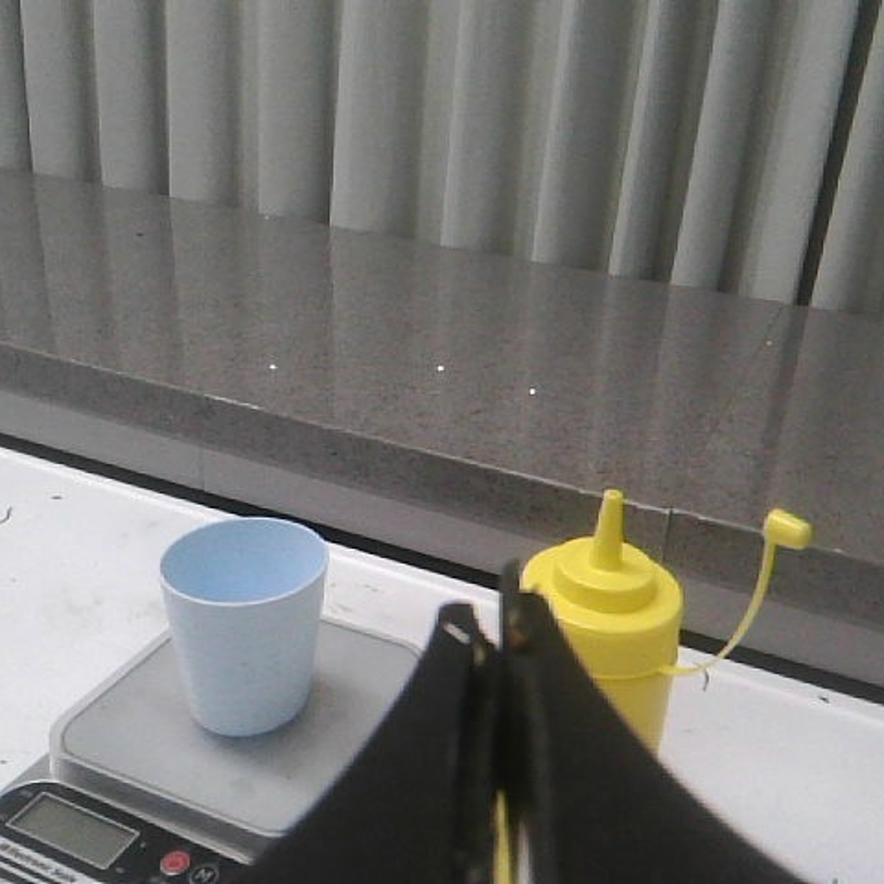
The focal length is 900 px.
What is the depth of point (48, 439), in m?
0.763
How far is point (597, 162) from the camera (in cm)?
118.4
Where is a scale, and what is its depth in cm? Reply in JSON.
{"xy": [142, 796], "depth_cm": 40.1}
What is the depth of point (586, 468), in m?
0.610
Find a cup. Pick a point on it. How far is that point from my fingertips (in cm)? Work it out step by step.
Where the fingertips would meet: pixel (502, 669), depth ≈ 11.7 cm
Cup: pixel (240, 579), depth ≈ 44.5 cm
Ahead = object depth - fingertip depth = 44.5 - 11.7 = 32.8 cm
Right of the fingertips ≈ -12.0 cm
Down from the fingertips ≈ 4.6 cm
Distance = √(ahead² + right² + down²) = √(32.8² + (-12.0)² + 4.6²) = 35.2 cm
